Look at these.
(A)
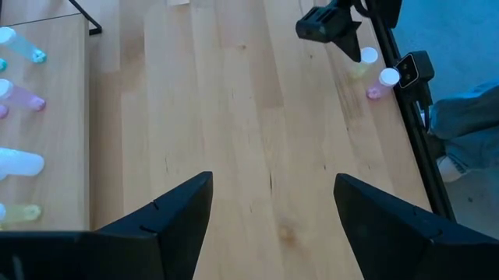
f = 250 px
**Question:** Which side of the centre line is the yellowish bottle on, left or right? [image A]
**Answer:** left

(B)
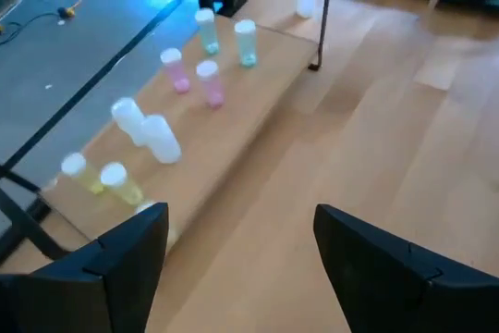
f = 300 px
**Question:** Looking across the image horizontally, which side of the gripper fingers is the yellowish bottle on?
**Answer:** left

